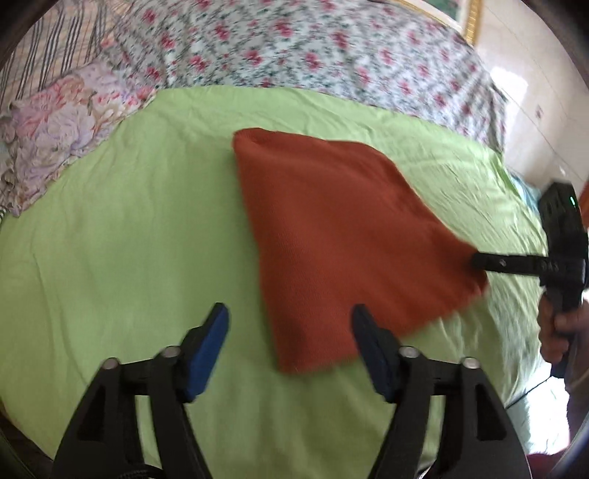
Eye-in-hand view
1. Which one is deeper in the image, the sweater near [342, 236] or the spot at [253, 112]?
spot at [253, 112]
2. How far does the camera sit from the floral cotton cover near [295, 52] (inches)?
15.7
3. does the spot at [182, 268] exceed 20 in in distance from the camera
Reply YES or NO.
NO
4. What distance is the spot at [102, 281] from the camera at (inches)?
6.4
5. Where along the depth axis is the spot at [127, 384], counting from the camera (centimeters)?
5.8
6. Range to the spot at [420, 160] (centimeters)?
43.0
